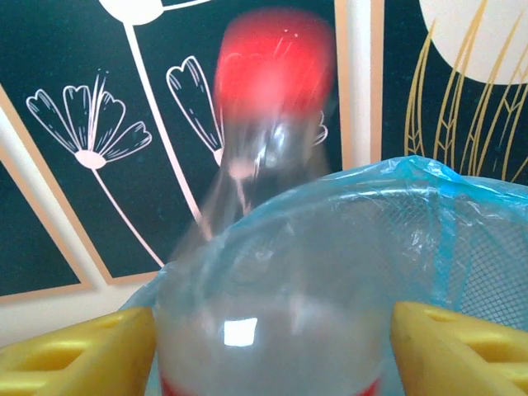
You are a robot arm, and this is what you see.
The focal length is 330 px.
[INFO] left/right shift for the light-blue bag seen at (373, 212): 58 millimetres to the right
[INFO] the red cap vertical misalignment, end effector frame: 61 millimetres up
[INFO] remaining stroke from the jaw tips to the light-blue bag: 91 millimetres
